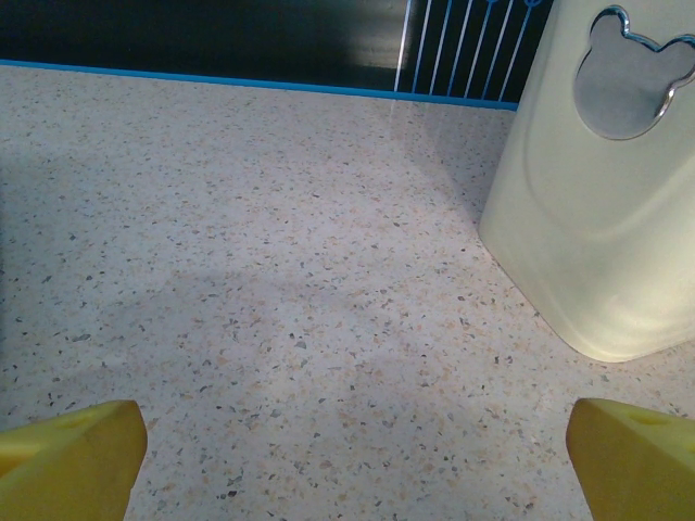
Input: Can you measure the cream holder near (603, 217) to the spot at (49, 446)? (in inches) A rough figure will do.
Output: 8 inches
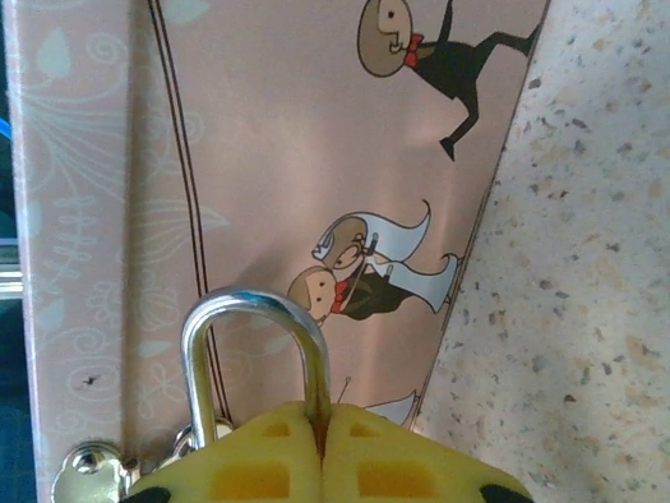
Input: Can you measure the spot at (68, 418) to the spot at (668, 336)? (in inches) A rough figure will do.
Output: 4 inches
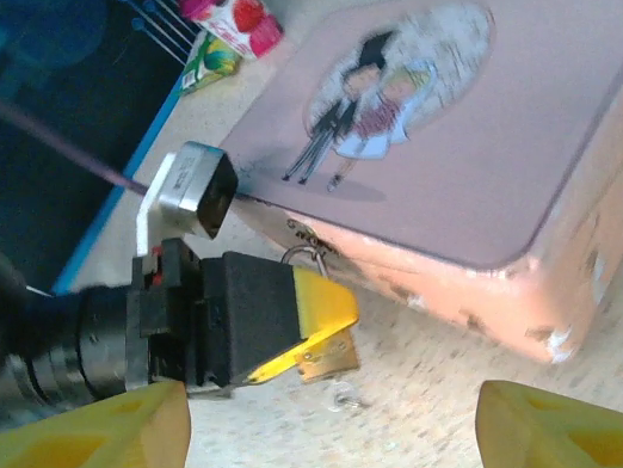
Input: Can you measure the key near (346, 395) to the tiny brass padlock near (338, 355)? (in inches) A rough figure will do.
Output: 3 inches
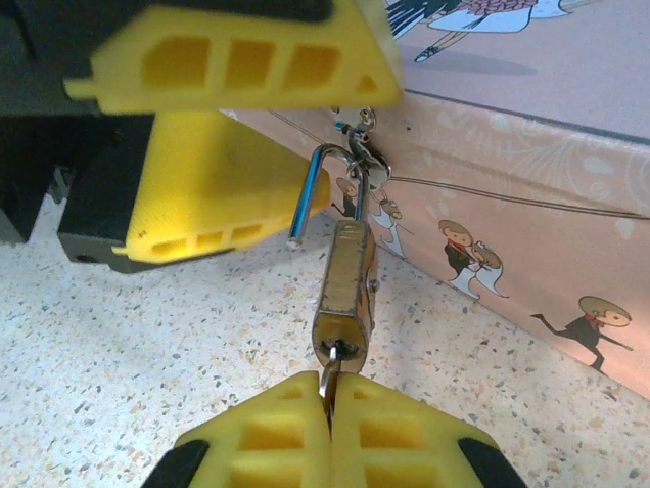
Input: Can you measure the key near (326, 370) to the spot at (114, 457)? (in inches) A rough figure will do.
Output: 5 inches
